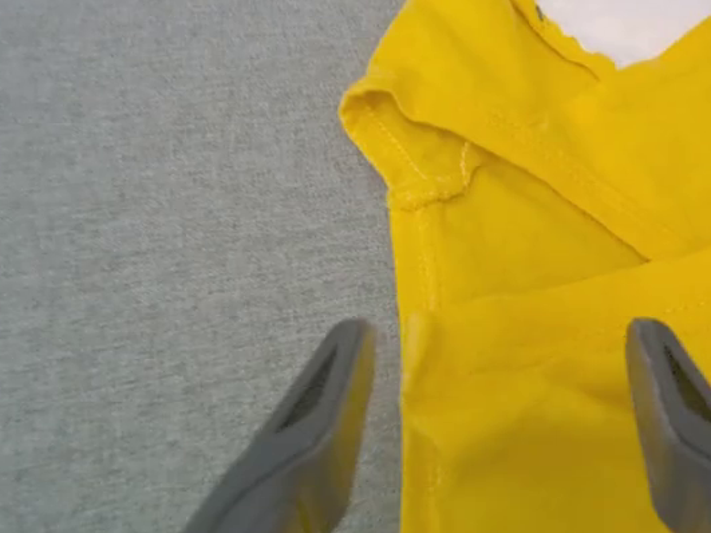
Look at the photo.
Estimate the real-world distance between the point at (316, 279) and the point at (437, 272). Answer: 2.9 cm.
From the camera's point of view, which is nearer: the point at (316, 279) or the point at (659, 367)? Answer: The point at (659, 367).
Give the depth of the point at (437, 272) relative to the camera. Answer: 15.8 cm.
Estimate depth: the point at (40, 62). Answer: 21.8 cm.
Compute the depth of the point at (174, 30) in camera coordinates. Answer: 22.3 cm.
In this image, is the point at (75, 433) over 8 cm away from the camera? Yes or no? Answer: Yes.
What's the range from the camera to the point at (145, 177)? Answer: 18.7 cm.
